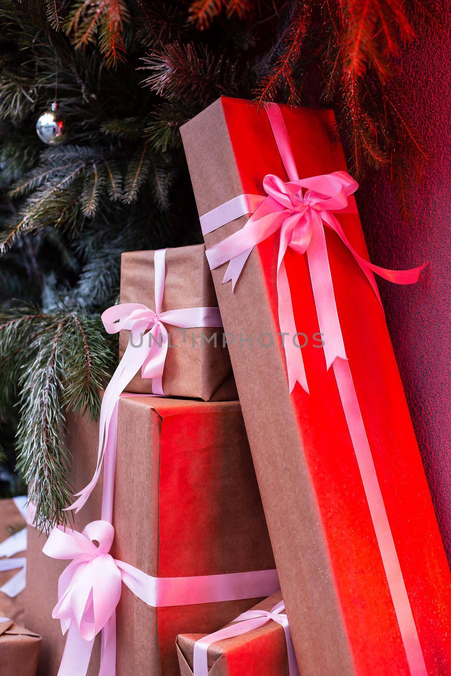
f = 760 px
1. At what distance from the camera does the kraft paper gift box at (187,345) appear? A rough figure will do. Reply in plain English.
0.98m or so.
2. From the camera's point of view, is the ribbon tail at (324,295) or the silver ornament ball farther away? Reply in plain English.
The more distant is the silver ornament ball.
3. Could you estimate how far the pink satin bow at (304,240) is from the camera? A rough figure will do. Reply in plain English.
Roughly 0.92m.
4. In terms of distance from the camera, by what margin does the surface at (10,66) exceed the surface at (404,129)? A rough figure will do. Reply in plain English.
Around 0.21m deeper.
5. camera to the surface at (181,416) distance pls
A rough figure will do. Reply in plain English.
It's about 0.90m away.
